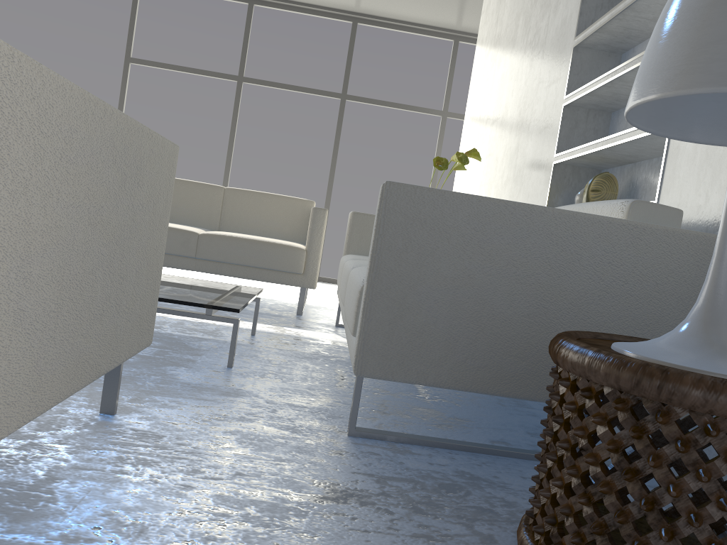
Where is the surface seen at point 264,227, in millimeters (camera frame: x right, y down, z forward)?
(-620, -282, 3940)

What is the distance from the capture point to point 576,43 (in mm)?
2678

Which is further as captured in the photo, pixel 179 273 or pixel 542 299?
pixel 179 273

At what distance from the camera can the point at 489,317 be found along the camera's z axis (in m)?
1.41

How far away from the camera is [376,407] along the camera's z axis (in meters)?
1.75

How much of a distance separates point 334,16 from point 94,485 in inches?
217

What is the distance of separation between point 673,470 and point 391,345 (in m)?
0.79

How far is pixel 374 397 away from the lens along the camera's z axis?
186 centimetres

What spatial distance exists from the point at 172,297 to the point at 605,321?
1241 mm

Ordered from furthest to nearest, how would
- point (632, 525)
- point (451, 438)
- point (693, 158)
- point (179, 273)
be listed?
point (179, 273) > point (693, 158) > point (451, 438) > point (632, 525)

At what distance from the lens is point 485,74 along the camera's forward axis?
440cm

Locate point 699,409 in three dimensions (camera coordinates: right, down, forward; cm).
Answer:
(41, 17, 76)

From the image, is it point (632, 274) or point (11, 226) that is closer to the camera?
point (11, 226)

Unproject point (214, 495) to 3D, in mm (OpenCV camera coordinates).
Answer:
(-246, 368, 1037)

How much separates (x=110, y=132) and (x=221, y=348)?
1.38 metres

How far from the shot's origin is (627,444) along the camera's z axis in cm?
82

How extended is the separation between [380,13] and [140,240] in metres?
5.11

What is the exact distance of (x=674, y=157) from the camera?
5.81ft

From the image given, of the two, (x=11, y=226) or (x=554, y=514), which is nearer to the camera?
(x=11, y=226)

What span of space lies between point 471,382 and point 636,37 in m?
1.82

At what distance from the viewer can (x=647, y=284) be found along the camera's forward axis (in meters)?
1.42

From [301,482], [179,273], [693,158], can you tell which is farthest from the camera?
[179,273]

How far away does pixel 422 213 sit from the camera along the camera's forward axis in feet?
4.54
